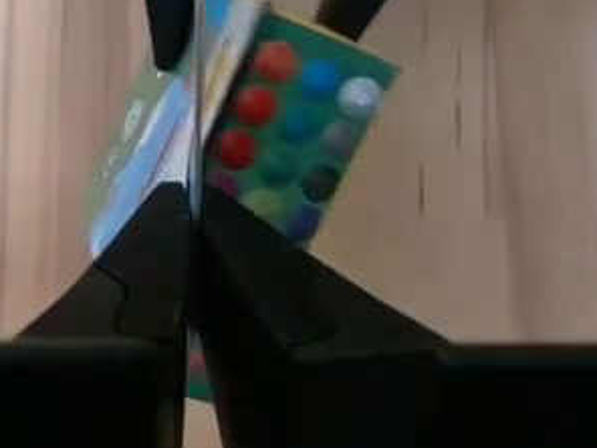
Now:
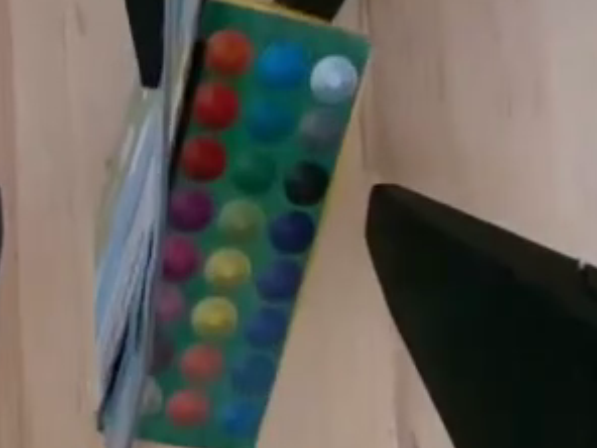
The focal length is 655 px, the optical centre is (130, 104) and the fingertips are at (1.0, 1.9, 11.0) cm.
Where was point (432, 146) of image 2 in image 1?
[566, 193]
